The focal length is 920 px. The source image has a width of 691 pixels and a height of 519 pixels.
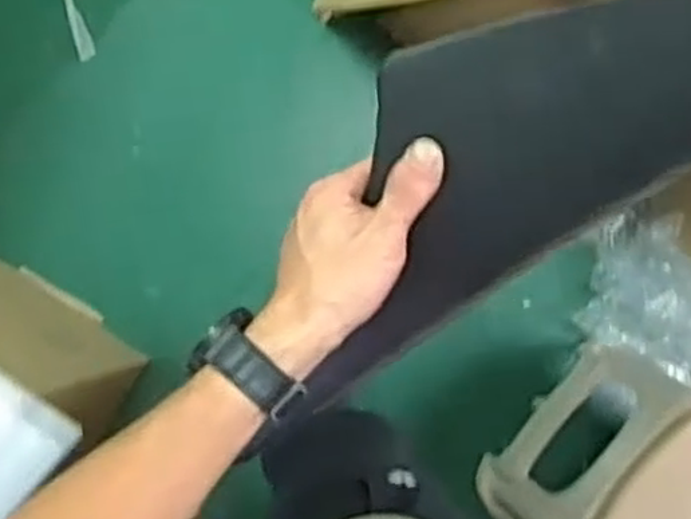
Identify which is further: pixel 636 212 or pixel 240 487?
pixel 636 212

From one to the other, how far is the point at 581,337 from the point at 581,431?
0.20m

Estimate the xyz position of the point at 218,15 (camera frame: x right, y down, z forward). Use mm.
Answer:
(-197, -388, 1496)

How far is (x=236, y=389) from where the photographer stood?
47.6cm

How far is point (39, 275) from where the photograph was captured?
146.2 cm

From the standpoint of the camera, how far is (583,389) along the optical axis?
136.8cm

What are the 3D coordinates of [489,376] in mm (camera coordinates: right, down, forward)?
(233, 188, 1476)

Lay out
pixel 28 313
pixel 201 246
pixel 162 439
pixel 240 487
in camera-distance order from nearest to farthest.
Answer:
pixel 162 439
pixel 240 487
pixel 28 313
pixel 201 246

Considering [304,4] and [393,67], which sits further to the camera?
[304,4]

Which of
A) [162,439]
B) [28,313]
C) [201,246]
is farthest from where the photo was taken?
[201,246]

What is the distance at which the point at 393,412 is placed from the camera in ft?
4.74

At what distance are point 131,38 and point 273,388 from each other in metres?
1.15

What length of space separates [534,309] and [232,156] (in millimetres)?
541

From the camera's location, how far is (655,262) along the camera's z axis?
1445 mm

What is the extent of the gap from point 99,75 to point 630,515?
1031mm

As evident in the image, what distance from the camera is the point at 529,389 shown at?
4.866 ft

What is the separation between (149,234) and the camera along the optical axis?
1.48 m

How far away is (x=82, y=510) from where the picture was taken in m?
0.45

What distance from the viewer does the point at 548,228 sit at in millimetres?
483

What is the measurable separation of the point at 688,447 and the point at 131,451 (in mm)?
767

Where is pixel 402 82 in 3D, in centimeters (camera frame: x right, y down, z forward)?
(3.0, -9.2, 47.7)

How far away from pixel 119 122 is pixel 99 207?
13.6cm

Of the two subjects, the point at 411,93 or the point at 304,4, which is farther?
the point at 304,4
